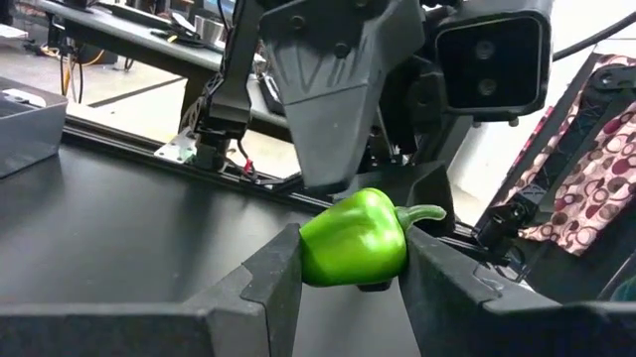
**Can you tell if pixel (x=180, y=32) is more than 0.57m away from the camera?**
yes

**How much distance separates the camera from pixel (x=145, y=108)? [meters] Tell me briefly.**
The range from the camera to pixel (x=145, y=108) is 2.785m.

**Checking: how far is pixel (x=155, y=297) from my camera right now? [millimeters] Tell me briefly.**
The range from the camera to pixel (x=155, y=297) is 317mm.

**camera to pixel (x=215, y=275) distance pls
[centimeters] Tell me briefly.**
The range from the camera to pixel (x=215, y=275) is 37.3cm.

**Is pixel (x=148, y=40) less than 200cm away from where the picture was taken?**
yes

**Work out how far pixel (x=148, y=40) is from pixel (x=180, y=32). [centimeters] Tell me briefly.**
Straight-line distance, pixel (x=148, y=40) to pixel (x=180, y=32): 14.2cm.

